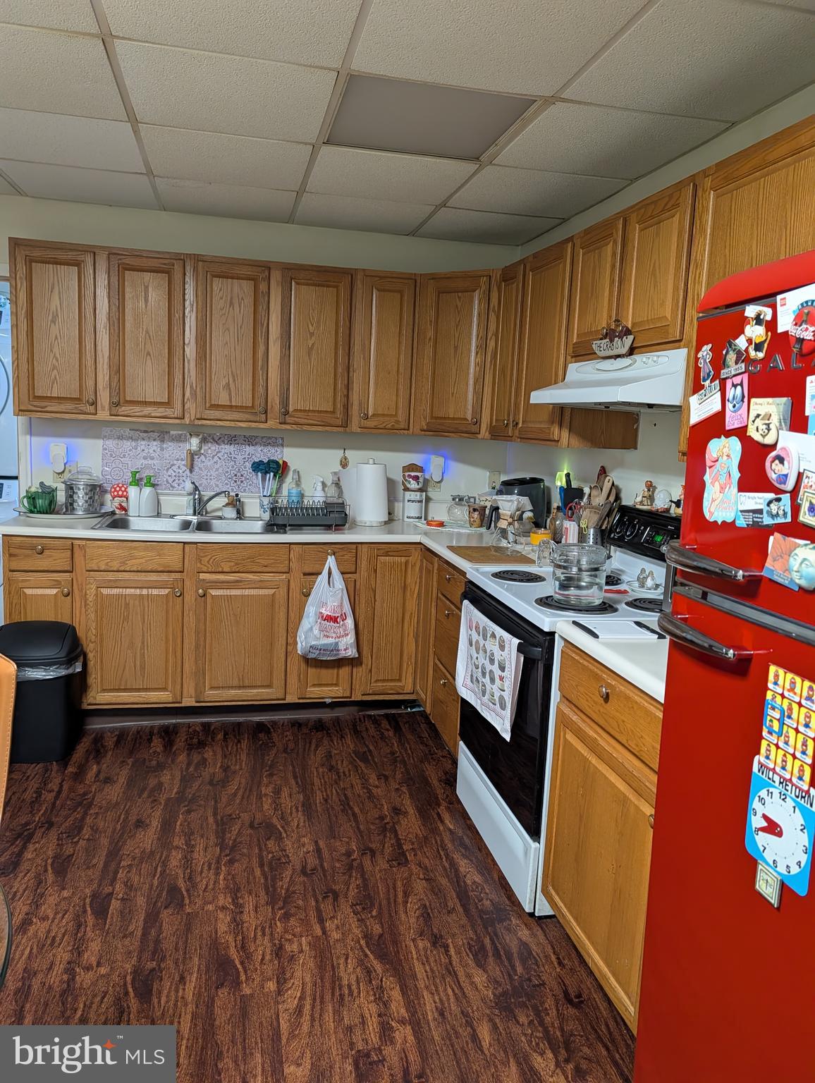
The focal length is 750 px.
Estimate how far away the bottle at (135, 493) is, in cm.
380.0
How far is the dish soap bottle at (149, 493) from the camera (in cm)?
381.8
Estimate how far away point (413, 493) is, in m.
3.945
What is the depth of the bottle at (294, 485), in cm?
381.7
